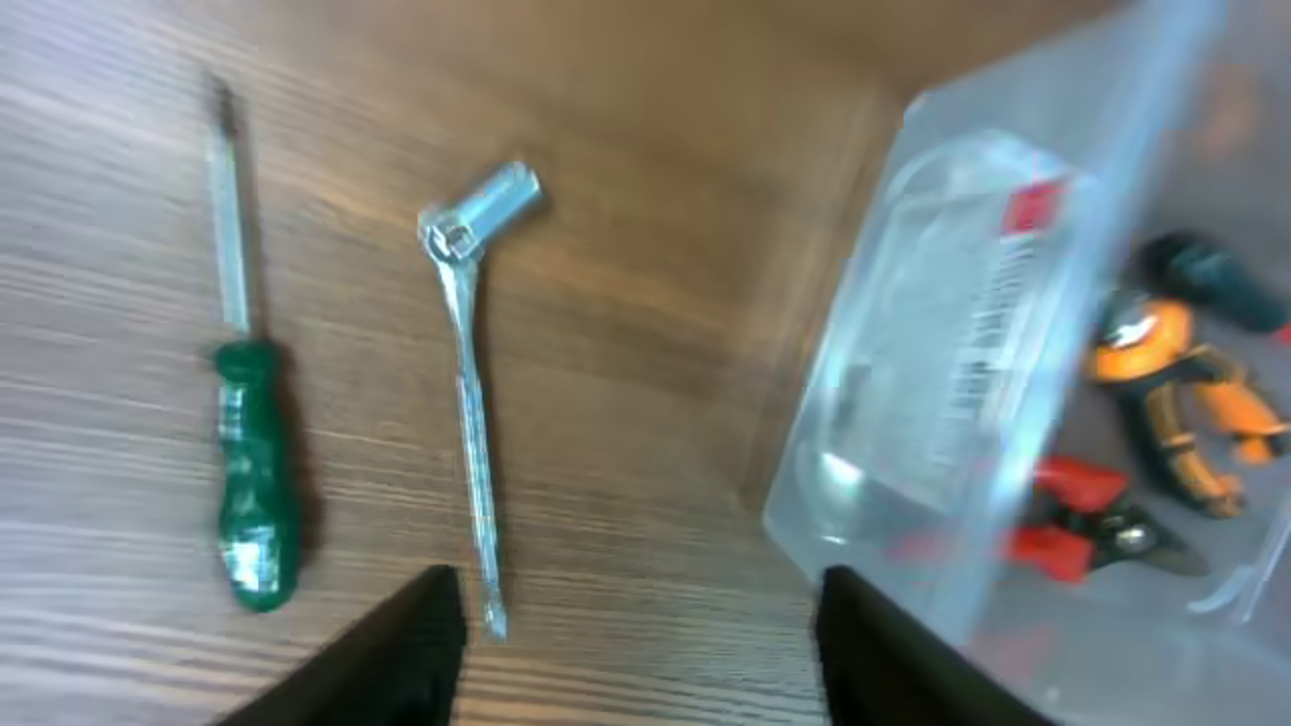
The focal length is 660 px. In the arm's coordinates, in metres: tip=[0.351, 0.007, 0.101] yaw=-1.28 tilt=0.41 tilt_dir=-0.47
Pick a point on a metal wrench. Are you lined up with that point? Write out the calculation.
Metal wrench: pixel (458, 228)
Where the gripper would land: (538, 416)
Error right in the picture ≈ -0.022 m
Error up in the picture ≈ 0.056 m
Picture right, in the arm's axes = (cos(yaw), sin(yaw)) = (cos(-1.28), sin(-1.28)) = (0.287, -0.958)
Picture up, in the arm's axes = (-sin(yaw), cos(yaw)) = (0.958, 0.287)
Move = error right × picture right + error up × picture up = -0.022 × (0.287, -0.958) + 0.056 × (0.958, 0.287) = (0.047, 0.037) m
Target = tip + move = (0.351, 0.007) + (0.047, 0.037) = (0.398, 0.044) m
Distance to move = √(0.047² + 0.037²) = 0.060 m
Lined up (within 0.02 m)? 0.060 ≥ 0.02, so no
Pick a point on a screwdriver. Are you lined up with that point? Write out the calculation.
Screwdriver: pixel (263, 501)
Where the gripper would land: (538, 416)
Error right in the picture ≈ -0.073 m
Error up in the picture ≈ -0.015 m
Picture right, in the arm's axes = (cos(yaw), sin(yaw)) = (cos(-1.28), sin(-1.28)) = (0.287, -0.958)
Picture up, in the arm's axes = (-sin(yaw), cos(yaw)) = (0.958, 0.287)
Move = error right × picture right + error up × picture up = -0.073 × (0.287, -0.958) + (-0.015) × (0.958, 0.287) = (-0.035, 0.066) m
Target = tip + move = (0.351, 0.007) + (-0.035, 0.066) = (0.316, 0.073) m
Distance to move = √((-0.035)² + 0.066²) = 0.075 m
Lined up (within 0.02 m)? 0.075 ≥ 0.02, so no
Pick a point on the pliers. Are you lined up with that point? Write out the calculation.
Pliers: pixel (1150, 361)
Where the gripper would land: (538, 416)
Error right in the picture ≈ 0.232 m
Error up in the picture ≈ 0.012 m
Picture right, in the arm's axes = (cos(yaw), sin(yaw)) = (cos(-1.28), sin(-1.28)) = (0.287, -0.958)
Picture up, in the arm's axes = (-sin(yaw), cos(yaw)) = (0.958, 0.287)
Move = error right × picture right + error up × picture up = 0.232 × (0.287, -0.958) + 0.012 × (0.958, 0.287) = (0.078, -0.219) m
Target = tip + move = (0.351, 0.007) + (0.078, -0.219) = (0.429, -0.212) m
Distance to move = √(0.078² + (-0.219)²) = 0.232 m
Lined up (within 0.02 m)? 0.232 ≥ 0.02, so no
